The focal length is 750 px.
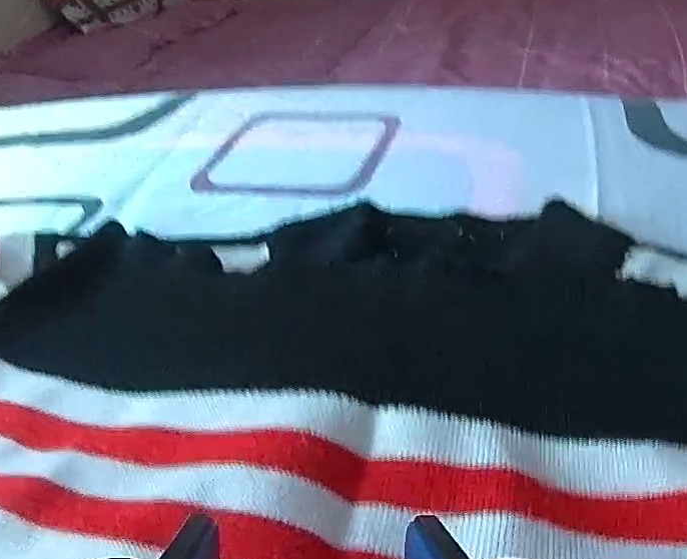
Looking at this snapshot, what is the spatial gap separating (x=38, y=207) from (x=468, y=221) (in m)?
0.260

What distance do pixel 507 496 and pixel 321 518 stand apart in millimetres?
52

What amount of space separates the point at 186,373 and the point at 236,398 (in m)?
0.028

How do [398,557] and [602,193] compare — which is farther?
[602,193]

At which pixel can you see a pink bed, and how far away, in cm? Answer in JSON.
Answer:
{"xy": [466, 41], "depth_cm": 138.8}

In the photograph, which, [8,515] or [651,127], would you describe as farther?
[651,127]

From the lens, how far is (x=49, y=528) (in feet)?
0.660

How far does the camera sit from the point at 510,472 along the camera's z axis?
20.4 cm

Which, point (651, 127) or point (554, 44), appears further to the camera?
point (554, 44)

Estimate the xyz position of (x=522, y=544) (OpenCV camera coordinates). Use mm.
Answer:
(48, 69, 185)

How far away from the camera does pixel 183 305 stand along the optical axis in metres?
0.304

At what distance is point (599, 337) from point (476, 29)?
131.6 cm

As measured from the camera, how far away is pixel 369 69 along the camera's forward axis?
131.1 centimetres

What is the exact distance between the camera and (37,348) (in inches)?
11.38

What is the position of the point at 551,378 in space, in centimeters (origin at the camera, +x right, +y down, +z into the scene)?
(7.2, 3.3, 24.8)

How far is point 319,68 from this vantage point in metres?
1.453

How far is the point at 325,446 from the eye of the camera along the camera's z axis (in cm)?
21.4

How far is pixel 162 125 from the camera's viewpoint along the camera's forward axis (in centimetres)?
51.8
